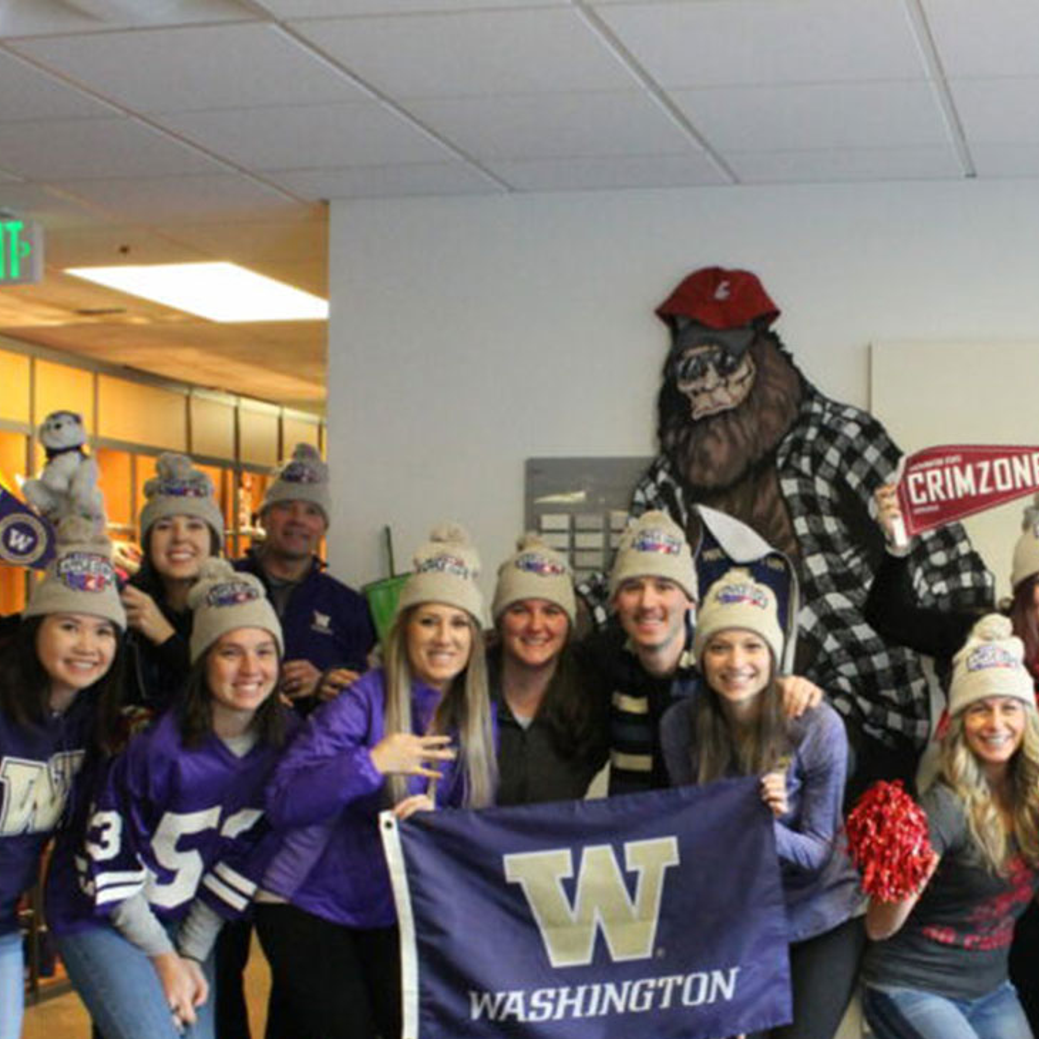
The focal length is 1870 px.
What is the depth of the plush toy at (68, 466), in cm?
466.8
